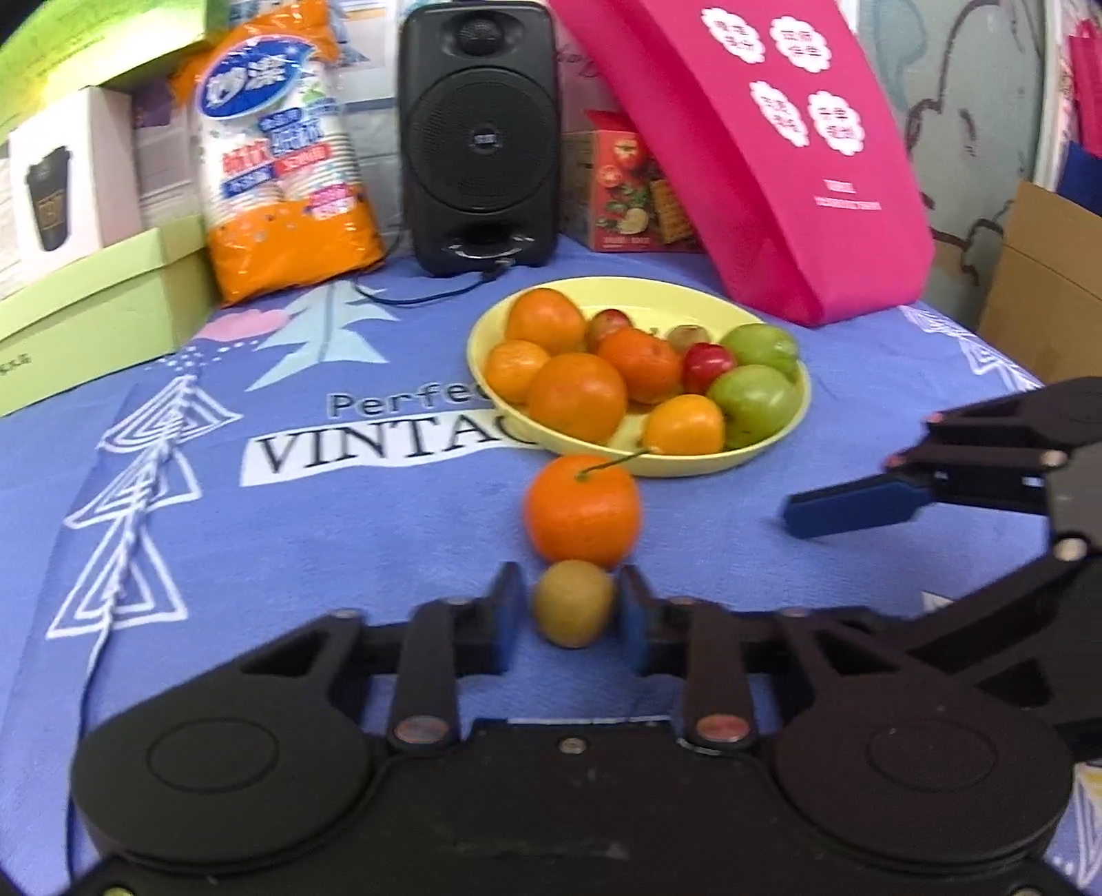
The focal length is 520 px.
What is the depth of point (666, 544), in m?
0.183
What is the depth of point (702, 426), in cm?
20.7
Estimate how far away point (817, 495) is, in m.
0.172
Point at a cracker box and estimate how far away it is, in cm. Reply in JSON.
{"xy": [618, 197], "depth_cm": 40.0}
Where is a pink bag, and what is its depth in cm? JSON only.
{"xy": [759, 107], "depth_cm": 33.0}
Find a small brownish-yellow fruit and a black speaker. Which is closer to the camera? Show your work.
Small brownish-yellow fruit: at (572, 602), depth ≈ 14.2 cm
Black speaker: at (476, 67), depth ≈ 29.5 cm
Compare the depths: 14.2 < 29.5
Closer to the camera: small brownish-yellow fruit
